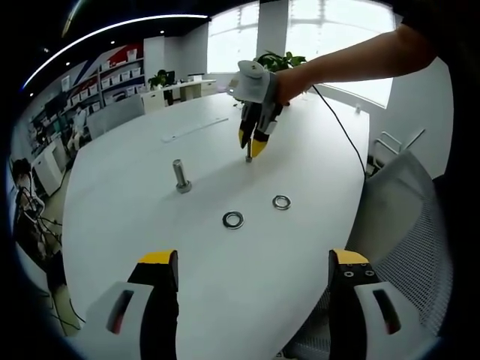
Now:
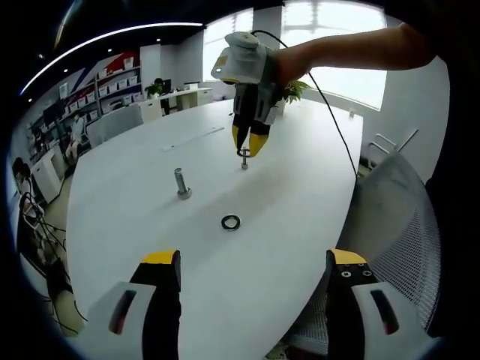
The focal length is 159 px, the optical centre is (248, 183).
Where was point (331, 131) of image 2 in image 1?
[338, 127]
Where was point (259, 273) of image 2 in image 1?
[262, 276]
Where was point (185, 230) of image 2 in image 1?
[184, 227]
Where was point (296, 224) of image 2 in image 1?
[302, 223]
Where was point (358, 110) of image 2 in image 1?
[365, 106]
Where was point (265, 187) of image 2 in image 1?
[270, 182]
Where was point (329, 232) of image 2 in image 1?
[336, 233]
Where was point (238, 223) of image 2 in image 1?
[241, 221]
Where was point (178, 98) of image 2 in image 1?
[182, 89]
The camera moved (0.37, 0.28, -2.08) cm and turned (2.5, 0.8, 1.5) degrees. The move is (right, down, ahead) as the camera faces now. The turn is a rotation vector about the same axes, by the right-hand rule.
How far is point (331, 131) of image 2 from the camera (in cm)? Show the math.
Match in image 1: (338, 127)
Lens distortion: too large to triangulate
Depth by eye ~ 73.1 cm
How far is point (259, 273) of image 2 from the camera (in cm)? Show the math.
Match in image 1: (262, 276)
Lens distortion: too large to triangulate
Depth by eye ~ 20.4 cm
